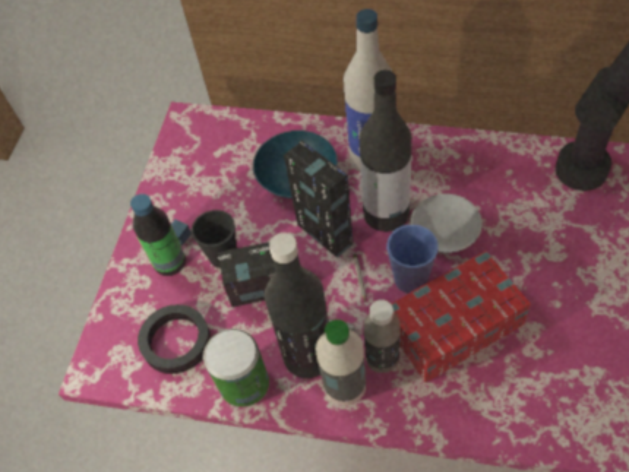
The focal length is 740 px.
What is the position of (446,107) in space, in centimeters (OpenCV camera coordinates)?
(27.0, -26.1, 151.8)

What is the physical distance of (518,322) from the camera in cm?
106.2

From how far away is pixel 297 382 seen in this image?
1.068m

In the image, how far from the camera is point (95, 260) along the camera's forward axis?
2.294 meters

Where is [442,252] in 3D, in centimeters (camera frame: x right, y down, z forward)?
(19.9, 2.5, 114.5)

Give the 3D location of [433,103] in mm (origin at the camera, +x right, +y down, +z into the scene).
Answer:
(242, -269, 1515)

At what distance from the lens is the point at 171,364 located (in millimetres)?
1076

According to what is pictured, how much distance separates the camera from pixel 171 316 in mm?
1132

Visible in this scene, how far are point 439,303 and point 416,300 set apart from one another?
1.31 inches

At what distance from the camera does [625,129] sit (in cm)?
146.9

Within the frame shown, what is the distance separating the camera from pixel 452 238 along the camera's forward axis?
3.860 feet

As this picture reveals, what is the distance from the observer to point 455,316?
1029 mm

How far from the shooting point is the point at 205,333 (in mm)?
1099
